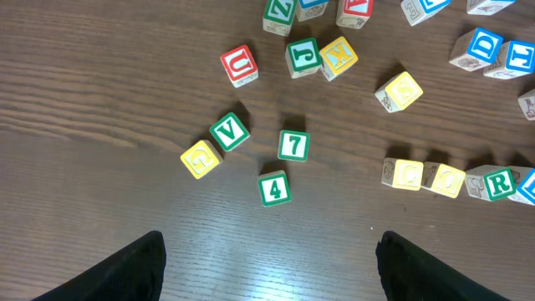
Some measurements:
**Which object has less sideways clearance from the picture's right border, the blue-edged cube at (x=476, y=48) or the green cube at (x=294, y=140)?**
the blue-edged cube

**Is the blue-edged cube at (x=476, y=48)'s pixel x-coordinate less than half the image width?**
no

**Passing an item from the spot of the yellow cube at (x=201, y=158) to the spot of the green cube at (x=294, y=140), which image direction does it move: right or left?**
right

